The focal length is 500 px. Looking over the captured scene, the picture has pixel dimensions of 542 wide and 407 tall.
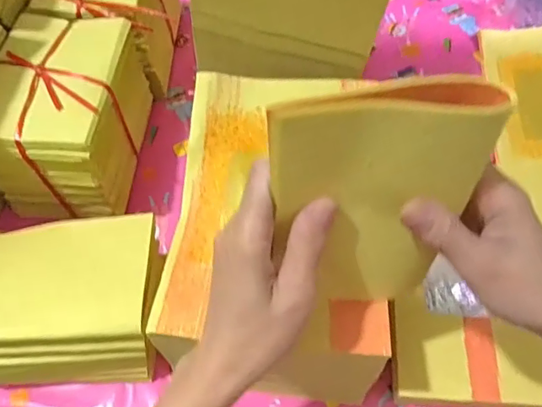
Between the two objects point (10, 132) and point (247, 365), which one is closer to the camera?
point (247, 365)

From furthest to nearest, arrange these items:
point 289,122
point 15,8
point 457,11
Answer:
point 457,11 → point 15,8 → point 289,122

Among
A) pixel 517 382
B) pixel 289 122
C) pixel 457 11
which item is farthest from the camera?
pixel 457 11

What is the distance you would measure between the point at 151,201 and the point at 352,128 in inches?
14.23

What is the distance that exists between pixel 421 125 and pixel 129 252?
28.2 cm

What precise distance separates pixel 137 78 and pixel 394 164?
385 mm

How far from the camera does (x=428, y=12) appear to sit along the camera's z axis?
69.5cm

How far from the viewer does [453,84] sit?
0.240 metres

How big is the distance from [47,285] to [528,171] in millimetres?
502

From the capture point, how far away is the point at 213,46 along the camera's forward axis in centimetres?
46.4

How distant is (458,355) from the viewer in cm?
42.3

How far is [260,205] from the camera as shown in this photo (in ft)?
0.859

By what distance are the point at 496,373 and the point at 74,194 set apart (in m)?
0.415

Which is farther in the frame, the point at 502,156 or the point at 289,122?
the point at 502,156

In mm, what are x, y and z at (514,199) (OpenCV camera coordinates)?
(133, -2, 275)

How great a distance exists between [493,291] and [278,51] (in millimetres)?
280

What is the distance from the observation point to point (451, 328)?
0.431 meters

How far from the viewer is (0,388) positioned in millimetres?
458

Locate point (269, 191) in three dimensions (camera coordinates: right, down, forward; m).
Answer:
(-0.001, -0.006, 0.262)

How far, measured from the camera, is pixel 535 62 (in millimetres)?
621

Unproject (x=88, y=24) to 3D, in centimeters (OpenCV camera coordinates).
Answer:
(-18.1, -17.6, 49.2)

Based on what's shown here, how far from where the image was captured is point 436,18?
68.9cm

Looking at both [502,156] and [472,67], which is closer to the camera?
[502,156]
